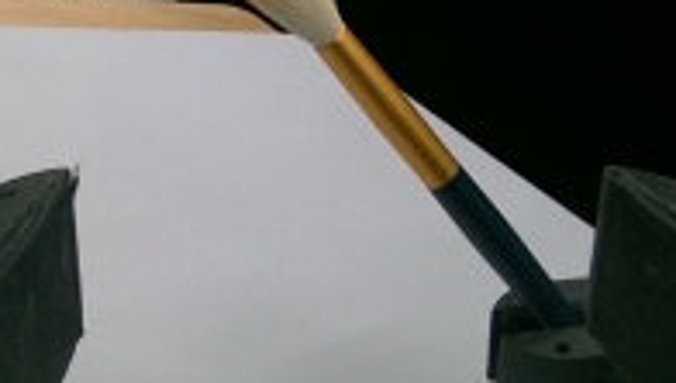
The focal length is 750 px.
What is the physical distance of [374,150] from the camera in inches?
18.46

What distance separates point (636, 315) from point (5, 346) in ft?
0.241

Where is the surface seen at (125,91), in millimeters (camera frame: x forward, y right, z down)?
(411, -120, -56)

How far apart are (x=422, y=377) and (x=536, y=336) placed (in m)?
0.148

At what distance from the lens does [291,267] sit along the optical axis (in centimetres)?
33.4

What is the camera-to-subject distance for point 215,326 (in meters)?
0.282

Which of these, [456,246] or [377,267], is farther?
[456,246]

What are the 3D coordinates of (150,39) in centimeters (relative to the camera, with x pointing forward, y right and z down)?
(48.1, -12.4, -10.0)

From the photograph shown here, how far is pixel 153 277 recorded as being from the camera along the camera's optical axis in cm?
29.1

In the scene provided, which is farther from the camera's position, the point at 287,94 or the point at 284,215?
the point at 287,94

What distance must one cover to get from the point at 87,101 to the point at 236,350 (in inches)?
7.05

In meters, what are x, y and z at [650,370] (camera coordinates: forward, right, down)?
(0.094, 0.037, 0.021)

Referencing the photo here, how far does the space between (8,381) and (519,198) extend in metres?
0.443

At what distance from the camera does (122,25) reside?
0.535 meters

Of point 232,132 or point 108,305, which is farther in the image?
point 232,132

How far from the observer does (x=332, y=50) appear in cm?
12.4

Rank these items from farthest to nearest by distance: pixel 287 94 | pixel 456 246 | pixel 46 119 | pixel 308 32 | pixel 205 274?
1. pixel 287 94
2. pixel 456 246
3. pixel 46 119
4. pixel 205 274
5. pixel 308 32

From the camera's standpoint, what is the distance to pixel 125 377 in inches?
9.61

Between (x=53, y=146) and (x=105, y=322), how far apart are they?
11.3 cm

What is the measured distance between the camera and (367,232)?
1.257 ft

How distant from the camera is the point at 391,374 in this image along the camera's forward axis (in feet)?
0.984

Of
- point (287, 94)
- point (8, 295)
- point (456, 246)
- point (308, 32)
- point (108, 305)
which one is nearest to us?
point (8, 295)

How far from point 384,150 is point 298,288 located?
0.173m
